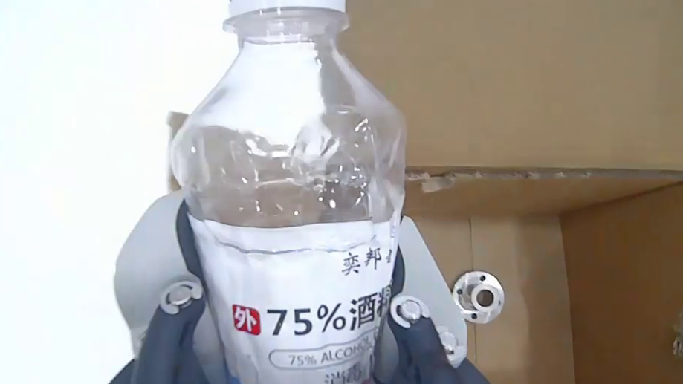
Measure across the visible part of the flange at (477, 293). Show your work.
True size ≈ 5.9 cm
Edges: (466, 272), (492, 320)
Size in pixels = √((492 - 466)² + (320 - 272)²) = 55 px
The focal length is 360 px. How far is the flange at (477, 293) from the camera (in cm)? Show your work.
Distance = focal length · true size / size in pixels = 360 · 5.9 / 55 = 38.6 cm
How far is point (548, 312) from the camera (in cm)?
38.7
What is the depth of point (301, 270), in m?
0.084
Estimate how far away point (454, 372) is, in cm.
7.9
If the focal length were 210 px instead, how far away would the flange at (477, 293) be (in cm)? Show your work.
Distance = focal length · true size / size in pixels = 210 · 5.9 / 55 = 22.5 cm
